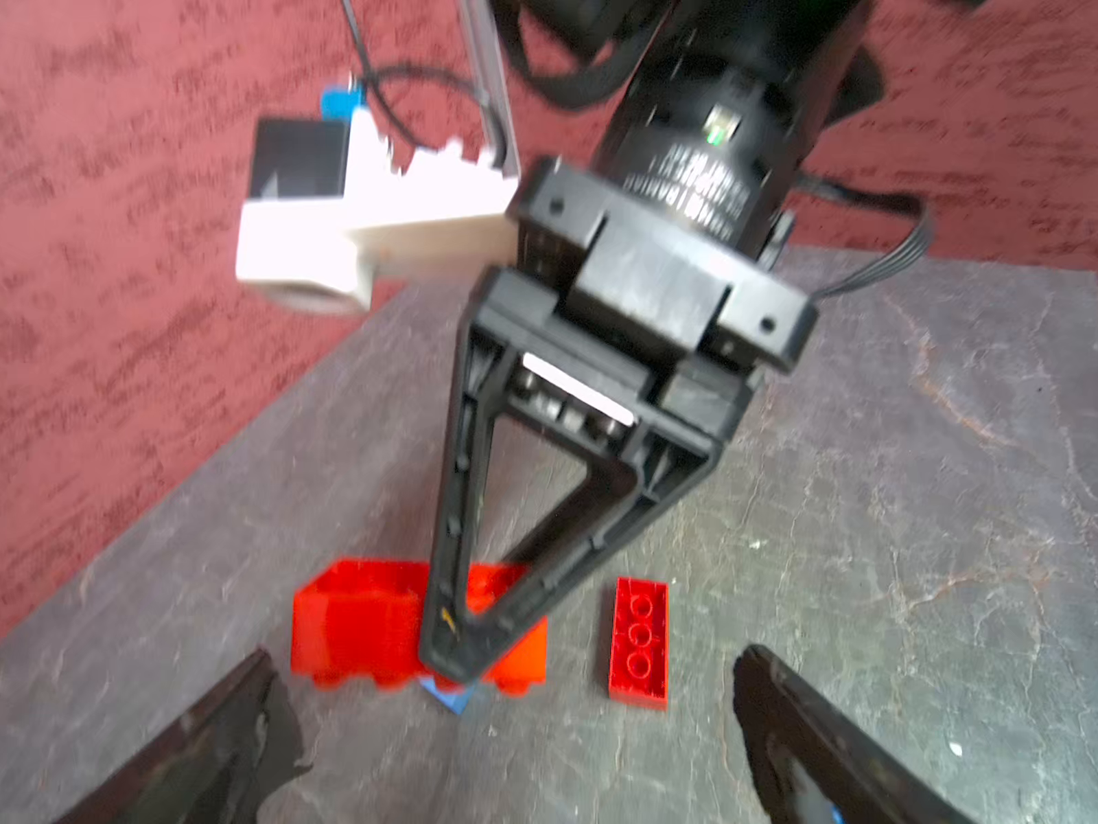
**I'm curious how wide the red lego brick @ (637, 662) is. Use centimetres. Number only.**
3.3

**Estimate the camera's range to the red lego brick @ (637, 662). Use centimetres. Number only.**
27.3

